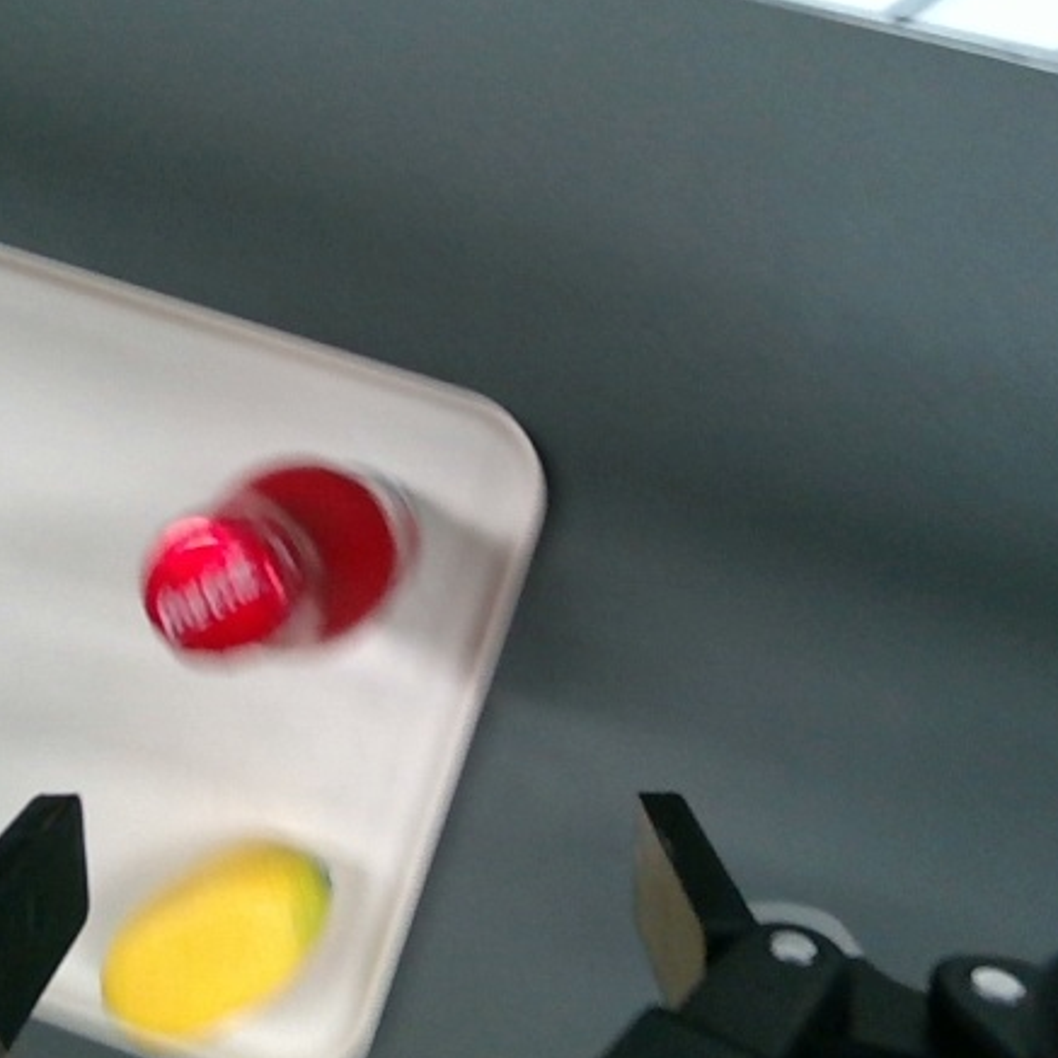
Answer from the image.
How wide must the gripper open to fit around the yellow fruit at (228, 935)? Reply in plain English.
Answer: I'd put it at 4.7 centimeters.
